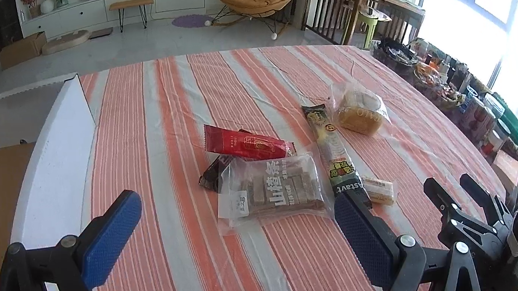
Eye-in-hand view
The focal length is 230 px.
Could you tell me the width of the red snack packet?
Around 2.9cm, I'd say.
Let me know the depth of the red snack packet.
26.6cm from the camera.
